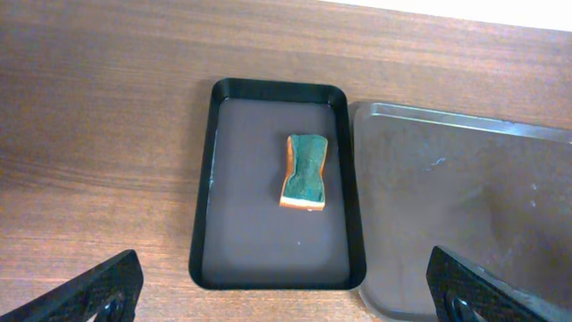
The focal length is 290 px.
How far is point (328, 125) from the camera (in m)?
0.431
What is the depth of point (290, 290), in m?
0.323
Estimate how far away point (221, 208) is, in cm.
35.9
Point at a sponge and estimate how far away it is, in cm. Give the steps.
Location: (307, 172)
Opposite edges: (301, 208), (310, 134)
Size in pixels = √((310 - 301)² + (208 - 134)²) = 75 px
Actual size ≈ 10.0 cm
Depth = focal length × actual size / size in pixels = 290 × 10.0 / 75 = 38.7 cm
